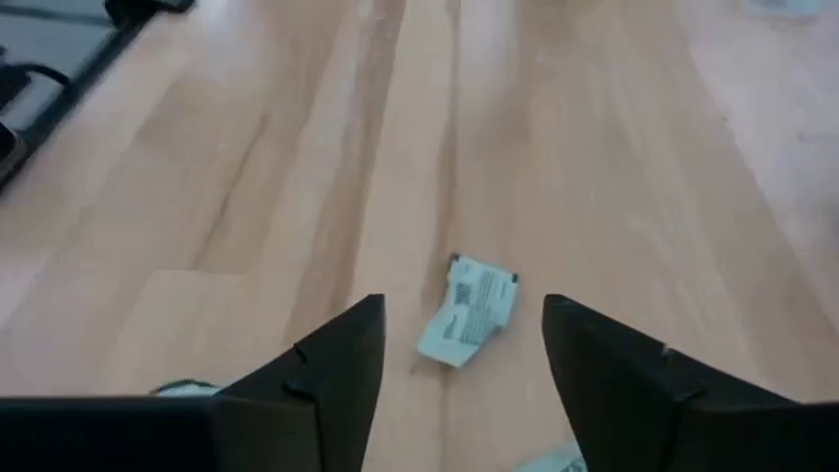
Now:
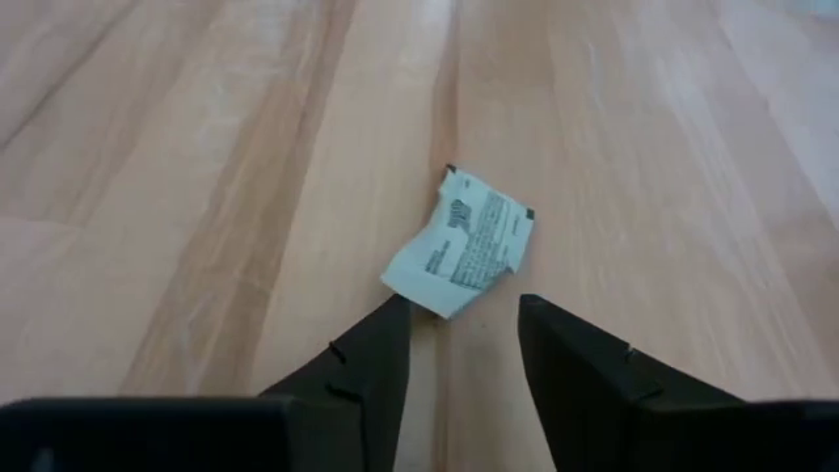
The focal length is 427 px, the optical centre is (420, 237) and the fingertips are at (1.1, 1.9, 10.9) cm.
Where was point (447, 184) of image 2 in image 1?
[453, 271]
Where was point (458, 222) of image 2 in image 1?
[461, 300]
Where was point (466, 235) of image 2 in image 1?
[467, 307]
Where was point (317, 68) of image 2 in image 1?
[362, 165]
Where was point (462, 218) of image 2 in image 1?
[464, 296]
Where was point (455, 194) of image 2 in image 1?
[459, 278]
